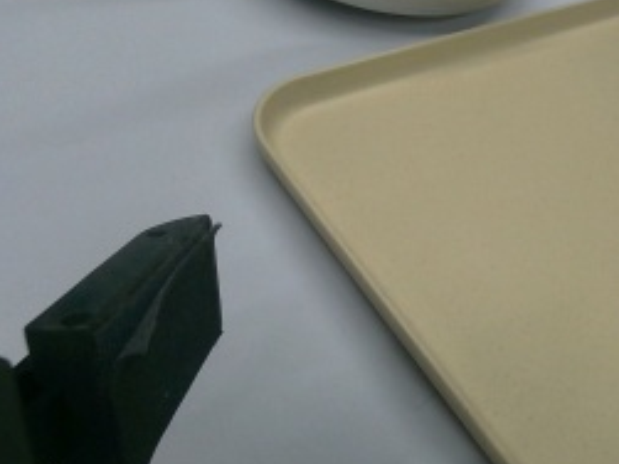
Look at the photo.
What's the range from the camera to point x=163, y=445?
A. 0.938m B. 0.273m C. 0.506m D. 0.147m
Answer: D. 0.147m
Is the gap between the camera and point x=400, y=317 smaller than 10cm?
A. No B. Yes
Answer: A. No
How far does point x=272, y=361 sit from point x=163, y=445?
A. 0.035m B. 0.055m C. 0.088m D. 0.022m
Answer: A. 0.035m
